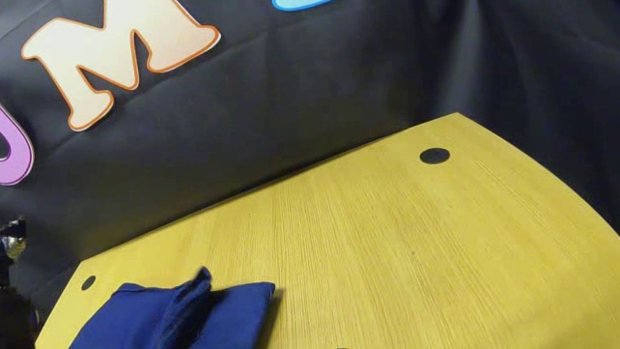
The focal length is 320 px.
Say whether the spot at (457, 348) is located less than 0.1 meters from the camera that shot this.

No.

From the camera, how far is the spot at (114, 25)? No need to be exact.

0.46 meters.

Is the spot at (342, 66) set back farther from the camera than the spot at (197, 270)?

Yes.

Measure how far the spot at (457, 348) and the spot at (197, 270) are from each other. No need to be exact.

0.43 meters.

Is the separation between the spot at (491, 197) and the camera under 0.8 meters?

Yes.

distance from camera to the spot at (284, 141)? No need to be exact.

0.63 meters.

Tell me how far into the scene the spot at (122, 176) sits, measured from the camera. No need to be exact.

0.60 meters.

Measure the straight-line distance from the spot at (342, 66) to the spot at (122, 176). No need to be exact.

0.53 meters.

